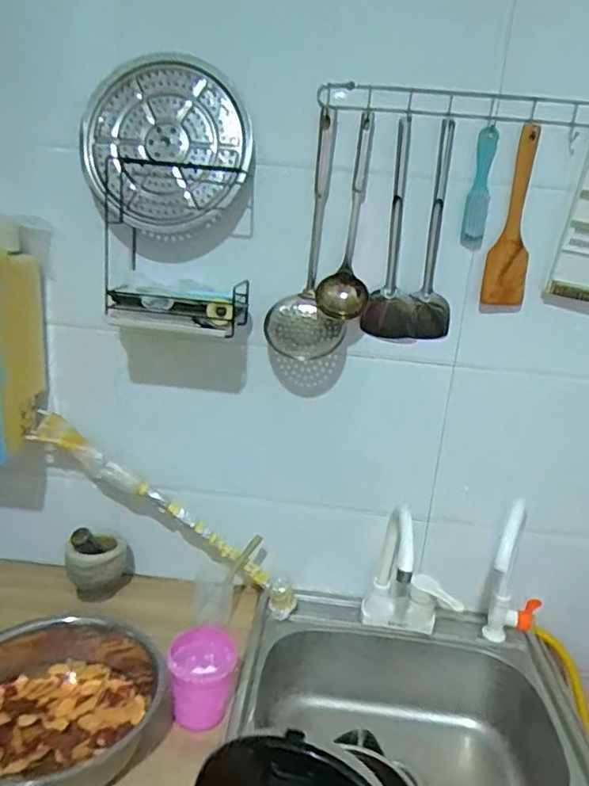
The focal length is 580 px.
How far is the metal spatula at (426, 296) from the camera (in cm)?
91.8
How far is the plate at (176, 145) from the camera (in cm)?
90.2
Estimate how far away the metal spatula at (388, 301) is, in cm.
92.1
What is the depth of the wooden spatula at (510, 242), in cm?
90.2
